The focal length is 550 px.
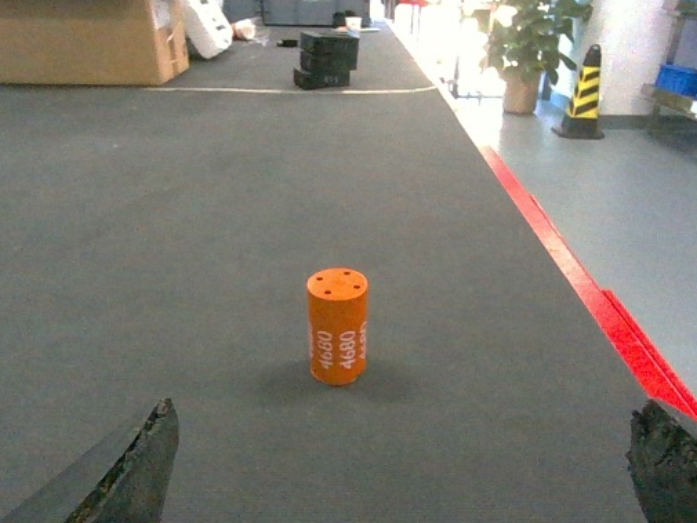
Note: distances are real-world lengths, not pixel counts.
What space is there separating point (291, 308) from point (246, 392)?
0.404 ft

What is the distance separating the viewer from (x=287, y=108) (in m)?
1.251

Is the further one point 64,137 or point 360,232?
point 64,137

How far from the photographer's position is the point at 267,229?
2.236 ft

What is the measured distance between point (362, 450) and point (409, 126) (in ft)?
2.826

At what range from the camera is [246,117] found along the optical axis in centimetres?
117.1

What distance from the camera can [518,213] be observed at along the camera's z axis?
74.4 centimetres

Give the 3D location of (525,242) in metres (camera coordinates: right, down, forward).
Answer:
(0.210, -0.022, 0.663)

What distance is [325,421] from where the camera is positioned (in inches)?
15.16

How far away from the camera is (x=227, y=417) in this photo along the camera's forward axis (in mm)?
388

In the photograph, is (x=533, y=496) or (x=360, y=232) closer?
(x=533, y=496)

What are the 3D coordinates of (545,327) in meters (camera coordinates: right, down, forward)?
(0.178, 0.060, 0.497)

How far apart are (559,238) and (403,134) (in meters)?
0.464

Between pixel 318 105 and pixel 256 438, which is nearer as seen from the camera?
pixel 256 438

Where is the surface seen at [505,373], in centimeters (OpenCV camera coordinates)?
(12.5, 9.0, 43.7)

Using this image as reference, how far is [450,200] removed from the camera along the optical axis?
2.546 feet

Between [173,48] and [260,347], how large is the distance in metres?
1.306

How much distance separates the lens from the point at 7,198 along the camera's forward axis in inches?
30.03

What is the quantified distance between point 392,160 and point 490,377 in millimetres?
563

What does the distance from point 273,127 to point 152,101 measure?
1.230ft

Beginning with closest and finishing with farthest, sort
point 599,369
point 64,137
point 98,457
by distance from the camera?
point 98,457, point 599,369, point 64,137

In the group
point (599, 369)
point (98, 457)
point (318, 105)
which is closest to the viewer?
point (98, 457)

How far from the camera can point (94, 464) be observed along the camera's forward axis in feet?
0.268
